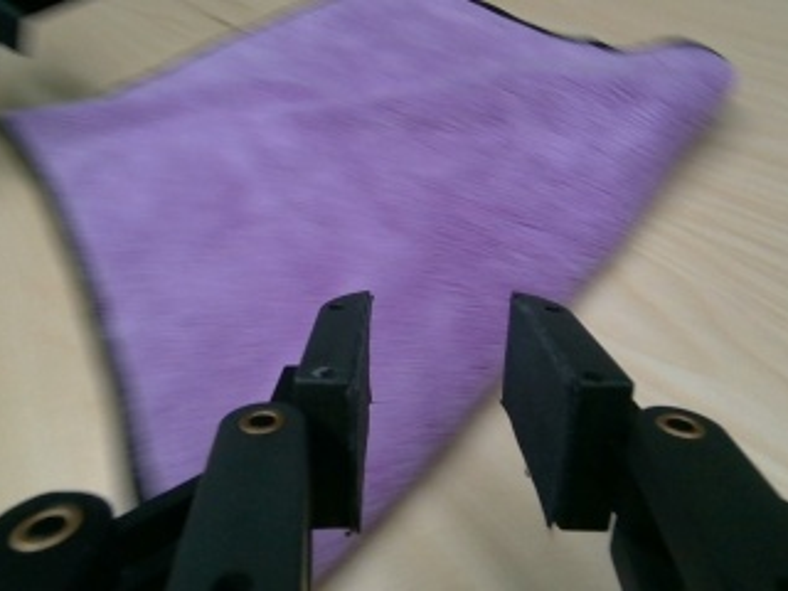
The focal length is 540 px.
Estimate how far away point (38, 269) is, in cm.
24.6
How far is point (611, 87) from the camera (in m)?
0.265
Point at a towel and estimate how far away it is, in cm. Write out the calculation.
Position in the image: (358, 185)
Opposite edges: (112, 348), (692, 141)
Span in pixels = √((692 − 112)² + (348 − 141)²) = 616 px
Actual span ≈ 25.9 cm
Distance = focal length × actual span / span in pixels = 540 × 25.9 / 616 = 22.7 cm
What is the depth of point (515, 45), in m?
0.305
